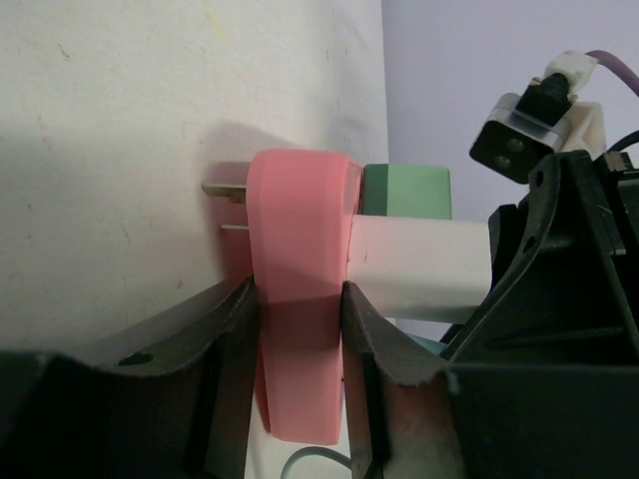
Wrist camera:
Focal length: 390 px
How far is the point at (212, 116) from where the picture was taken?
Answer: 5.5 inches
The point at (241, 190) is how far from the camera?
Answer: 5.5 inches
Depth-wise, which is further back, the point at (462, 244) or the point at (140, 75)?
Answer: the point at (462, 244)
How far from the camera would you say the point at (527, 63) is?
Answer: 21.5 inches
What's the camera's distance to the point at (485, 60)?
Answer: 22.1 inches
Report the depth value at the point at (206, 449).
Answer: 2.9 inches
